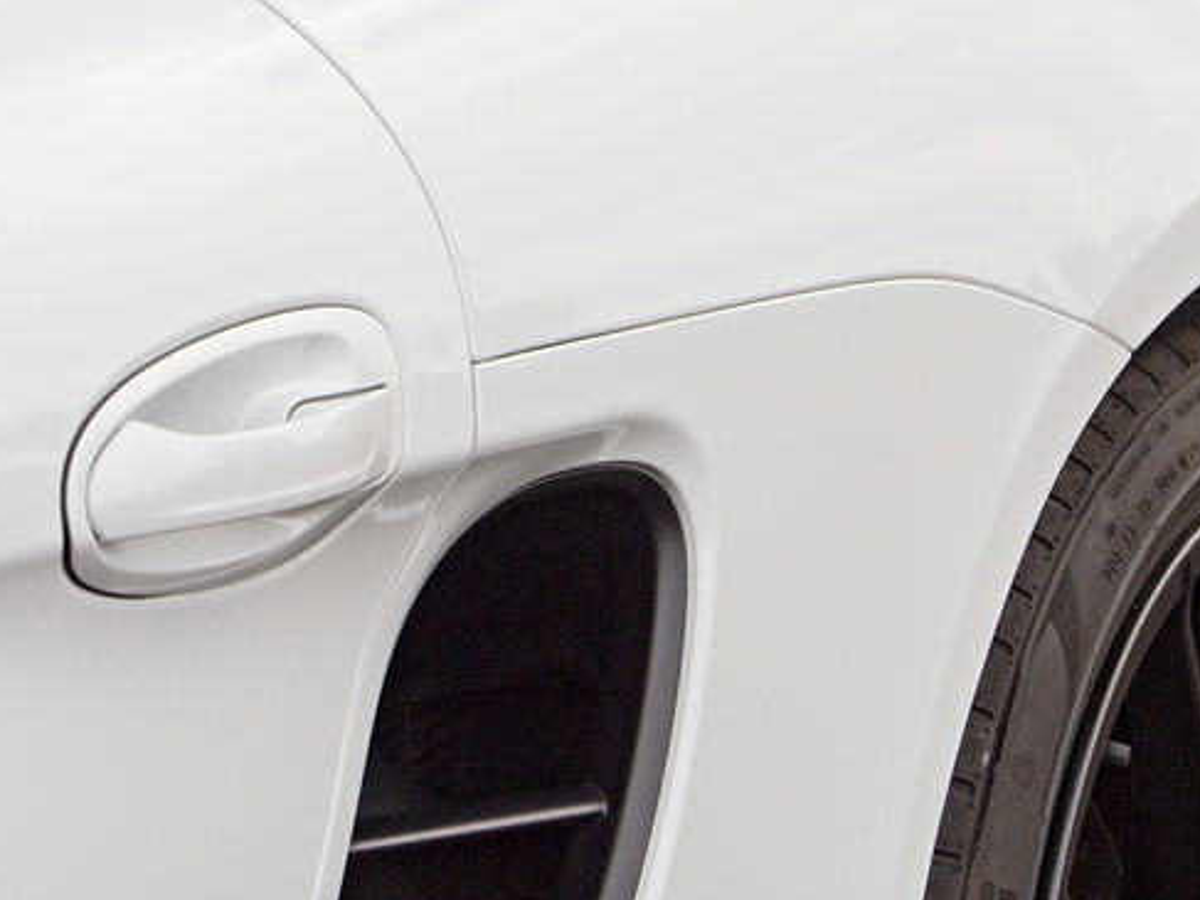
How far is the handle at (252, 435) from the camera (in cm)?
394.0
